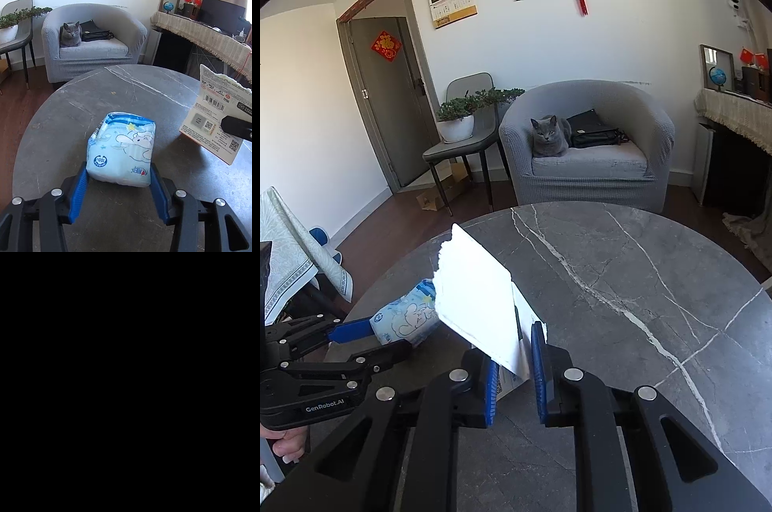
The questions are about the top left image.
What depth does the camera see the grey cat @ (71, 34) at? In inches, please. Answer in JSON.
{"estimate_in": 27.0}

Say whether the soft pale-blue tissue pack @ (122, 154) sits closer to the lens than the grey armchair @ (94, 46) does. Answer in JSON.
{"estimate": true}

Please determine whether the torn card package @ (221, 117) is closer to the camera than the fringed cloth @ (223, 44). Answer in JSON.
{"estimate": true}

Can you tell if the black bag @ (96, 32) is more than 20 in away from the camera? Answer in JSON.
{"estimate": true}

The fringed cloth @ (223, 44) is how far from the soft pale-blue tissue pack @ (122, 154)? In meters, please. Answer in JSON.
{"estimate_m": 1.016}

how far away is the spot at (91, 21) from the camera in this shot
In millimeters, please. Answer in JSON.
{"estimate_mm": 1014}

